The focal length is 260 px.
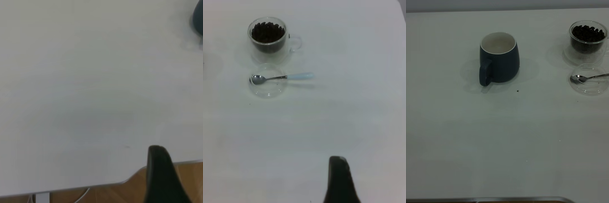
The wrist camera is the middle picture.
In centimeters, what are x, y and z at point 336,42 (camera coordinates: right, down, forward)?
(7.8, -14.6, 64.3)

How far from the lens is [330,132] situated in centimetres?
51.1

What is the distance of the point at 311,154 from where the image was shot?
1.595 feet

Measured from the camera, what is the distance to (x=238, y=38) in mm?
646

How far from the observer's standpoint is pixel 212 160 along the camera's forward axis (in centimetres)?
47.5

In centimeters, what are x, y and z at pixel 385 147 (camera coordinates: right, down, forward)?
(15.4, 8.7, 49.9)

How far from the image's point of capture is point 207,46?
24.75 inches

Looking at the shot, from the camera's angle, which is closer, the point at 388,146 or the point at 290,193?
the point at 290,193

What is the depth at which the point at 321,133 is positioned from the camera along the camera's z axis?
1.674 ft

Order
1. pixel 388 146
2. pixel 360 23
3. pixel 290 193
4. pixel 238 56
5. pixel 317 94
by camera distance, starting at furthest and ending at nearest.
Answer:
pixel 360 23, pixel 238 56, pixel 317 94, pixel 388 146, pixel 290 193

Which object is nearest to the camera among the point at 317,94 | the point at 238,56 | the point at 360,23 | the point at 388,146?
the point at 388,146

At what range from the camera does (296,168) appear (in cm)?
47.1

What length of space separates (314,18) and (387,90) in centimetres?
27.6

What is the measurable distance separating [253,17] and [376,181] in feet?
1.657

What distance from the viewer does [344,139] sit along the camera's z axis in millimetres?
505

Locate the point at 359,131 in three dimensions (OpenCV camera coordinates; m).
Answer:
(0.109, 0.059, 0.515)

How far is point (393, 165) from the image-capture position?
480 mm

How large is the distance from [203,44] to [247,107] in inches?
8.83

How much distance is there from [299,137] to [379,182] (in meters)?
0.164

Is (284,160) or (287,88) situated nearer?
(284,160)

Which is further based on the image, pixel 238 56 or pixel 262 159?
pixel 238 56

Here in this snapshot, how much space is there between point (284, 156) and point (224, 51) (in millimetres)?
308

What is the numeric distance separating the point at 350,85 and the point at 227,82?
0.899 feet
